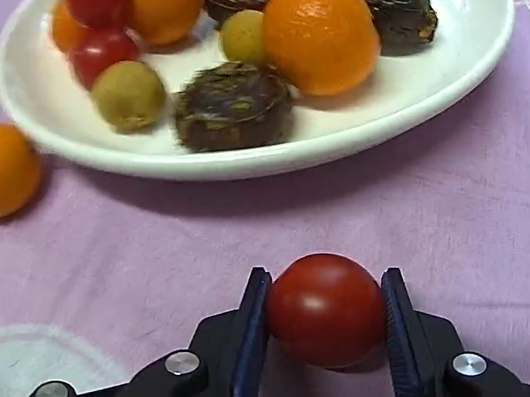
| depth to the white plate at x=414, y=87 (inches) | 6.9 |
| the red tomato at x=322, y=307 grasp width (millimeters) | 28 |
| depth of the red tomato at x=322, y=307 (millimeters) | 101 |
